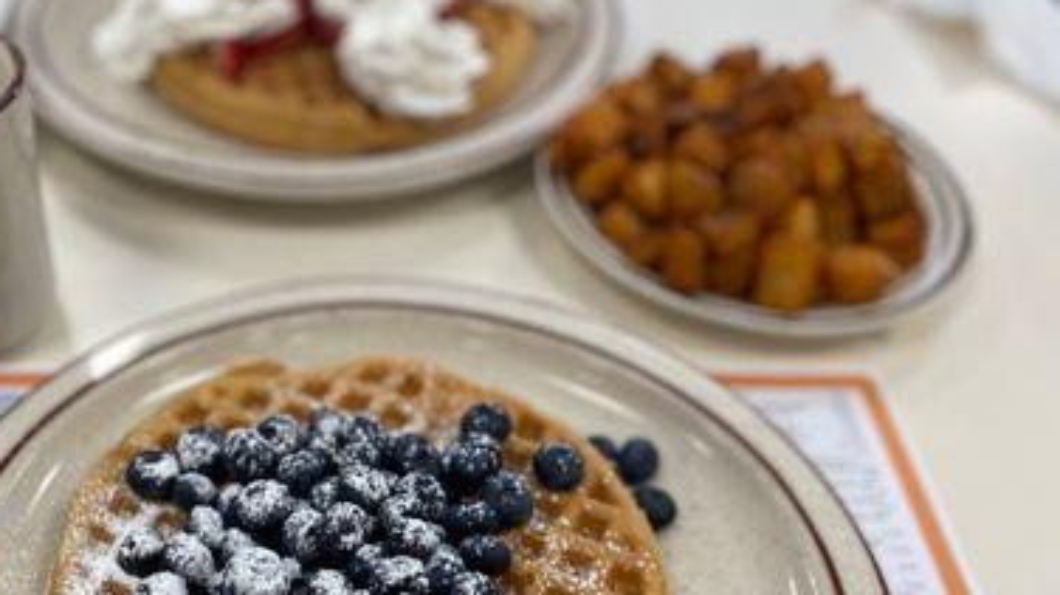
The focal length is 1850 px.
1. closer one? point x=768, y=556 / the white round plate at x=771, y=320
Point x=768, y=556.
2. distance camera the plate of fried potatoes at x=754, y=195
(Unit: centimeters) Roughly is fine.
73 cm.
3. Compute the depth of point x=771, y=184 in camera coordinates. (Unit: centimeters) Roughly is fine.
73 cm.
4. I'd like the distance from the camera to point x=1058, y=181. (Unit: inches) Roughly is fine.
33 in.
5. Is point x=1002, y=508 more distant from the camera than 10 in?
Yes.
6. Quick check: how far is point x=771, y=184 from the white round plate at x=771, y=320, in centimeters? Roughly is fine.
5 cm.
